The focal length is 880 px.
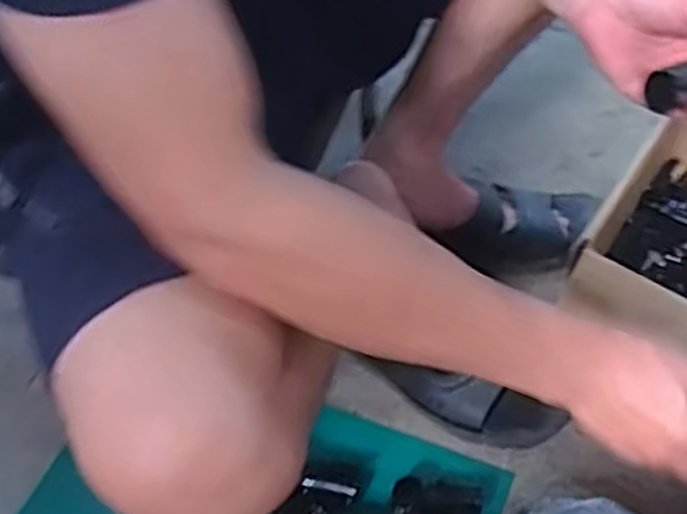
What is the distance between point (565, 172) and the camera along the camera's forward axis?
3.401ft

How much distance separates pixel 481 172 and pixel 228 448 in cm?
62.2

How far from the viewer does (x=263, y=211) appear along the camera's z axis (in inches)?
18.72

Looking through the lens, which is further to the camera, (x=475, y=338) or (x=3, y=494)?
(x=3, y=494)

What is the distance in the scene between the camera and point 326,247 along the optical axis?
1.608 ft

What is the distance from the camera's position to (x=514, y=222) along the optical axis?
3.007ft

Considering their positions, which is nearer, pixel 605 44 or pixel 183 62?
pixel 183 62

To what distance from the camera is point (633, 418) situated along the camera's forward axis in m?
0.559

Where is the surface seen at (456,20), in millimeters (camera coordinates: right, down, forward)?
(107, -222, 824)

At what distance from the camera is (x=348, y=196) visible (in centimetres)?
49.1

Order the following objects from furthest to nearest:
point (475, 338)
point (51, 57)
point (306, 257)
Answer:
point (475, 338), point (306, 257), point (51, 57)

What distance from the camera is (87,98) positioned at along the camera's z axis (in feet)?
1.463

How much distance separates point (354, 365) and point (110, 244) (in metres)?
0.387

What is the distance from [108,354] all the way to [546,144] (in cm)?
69.6

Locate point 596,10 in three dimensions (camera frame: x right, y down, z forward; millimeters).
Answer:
(190, -186, 647)

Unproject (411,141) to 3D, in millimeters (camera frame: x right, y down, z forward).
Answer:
(67, -114, 867)

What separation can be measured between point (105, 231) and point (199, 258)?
8.2 cm

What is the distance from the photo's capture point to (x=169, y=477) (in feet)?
1.554

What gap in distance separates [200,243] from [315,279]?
2.58 inches

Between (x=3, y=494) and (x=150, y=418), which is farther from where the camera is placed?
(x=3, y=494)

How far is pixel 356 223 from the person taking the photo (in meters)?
0.492

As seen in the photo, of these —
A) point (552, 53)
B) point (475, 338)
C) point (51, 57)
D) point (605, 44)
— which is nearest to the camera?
point (51, 57)

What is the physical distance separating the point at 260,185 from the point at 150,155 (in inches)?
2.25
